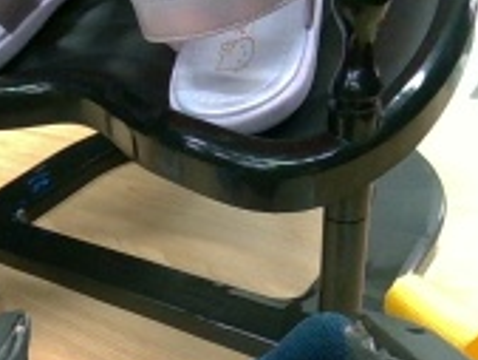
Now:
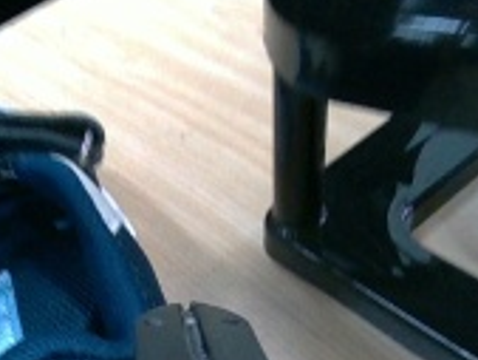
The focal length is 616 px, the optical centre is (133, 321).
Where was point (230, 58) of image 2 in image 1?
out of view
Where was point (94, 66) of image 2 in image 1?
out of view
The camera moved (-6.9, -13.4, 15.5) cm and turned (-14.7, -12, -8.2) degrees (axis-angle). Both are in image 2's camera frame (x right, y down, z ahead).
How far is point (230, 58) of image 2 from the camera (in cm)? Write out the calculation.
Same point in image 1: out of view, so can't triangulate
Estimated depth: about 31.4 cm
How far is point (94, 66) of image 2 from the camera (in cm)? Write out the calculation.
Same point in image 1: out of view, so can't triangulate
Estimated depth: about 33.6 cm
